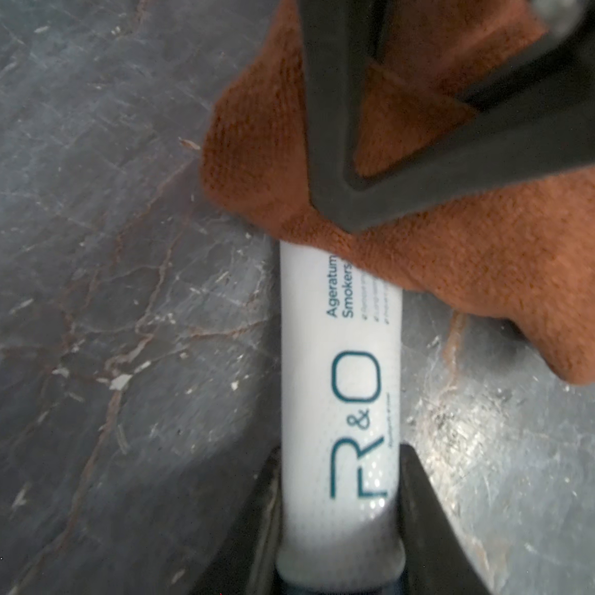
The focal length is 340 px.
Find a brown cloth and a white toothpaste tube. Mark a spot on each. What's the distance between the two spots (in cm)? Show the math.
Brown cloth: at (569, 255), depth: about 7.8 cm
White toothpaste tube: at (341, 551), depth: about 7.0 cm
Difference across the image: about 7.7 cm
Depth difference = 7.8 - 7.0 = 0.8 cm
Distance = sqrt(difference across the image^2 + depth difference^2) = sqrt(7.7^2 + 0.8^2) = 7.7 cm
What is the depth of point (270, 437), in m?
0.10
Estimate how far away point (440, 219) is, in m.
0.08
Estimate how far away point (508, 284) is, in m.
0.08
